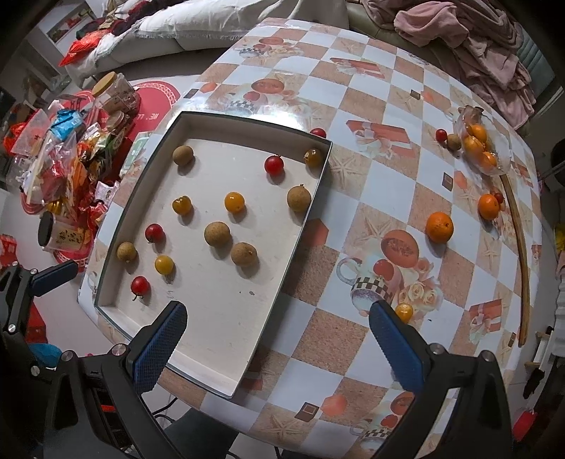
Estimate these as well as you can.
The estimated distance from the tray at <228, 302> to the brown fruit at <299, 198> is 13.0cm.
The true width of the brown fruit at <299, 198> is 2.5cm.
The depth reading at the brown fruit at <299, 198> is 21.2cm.
